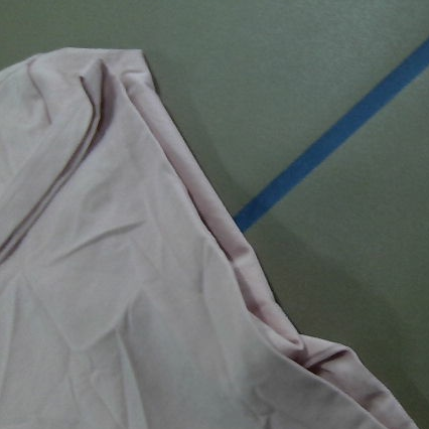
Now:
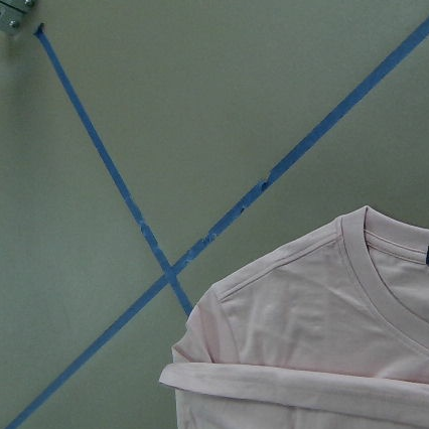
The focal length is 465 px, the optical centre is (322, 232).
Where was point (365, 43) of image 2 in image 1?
[240, 155]
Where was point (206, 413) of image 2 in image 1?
out of view
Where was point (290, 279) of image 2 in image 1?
out of view
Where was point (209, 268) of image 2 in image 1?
out of view
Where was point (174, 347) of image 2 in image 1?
out of view
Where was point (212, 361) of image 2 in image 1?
out of view
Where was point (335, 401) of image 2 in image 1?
out of view
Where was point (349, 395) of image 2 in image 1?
out of view
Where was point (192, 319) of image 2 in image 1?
out of view
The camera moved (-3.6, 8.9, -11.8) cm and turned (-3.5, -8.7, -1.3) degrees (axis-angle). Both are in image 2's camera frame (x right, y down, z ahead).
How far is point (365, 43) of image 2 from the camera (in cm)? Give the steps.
Same point in image 1: (240, 155)
Lens distortion: small
With the camera's turn undone = (240, 155) rotated by (3.5, 8.7, 1.3) degrees = (313, 126)
Shift in y = 126 - 43 = 83 px
Pixels from centre = 126 - 232 = -106 px
Depth = (focal length * move down - pixels from centre * move ahead) / shift = (465 * 8.9 - (-106) * (-11.8)) / 83 = (4138.5 - 1250.8) / 83 = 2887.7 / 83 = 34.8 cm
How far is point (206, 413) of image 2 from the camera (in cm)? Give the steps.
Same point in image 1: out of view, so can't triangulate
Depth by eye: about 39.7 cm
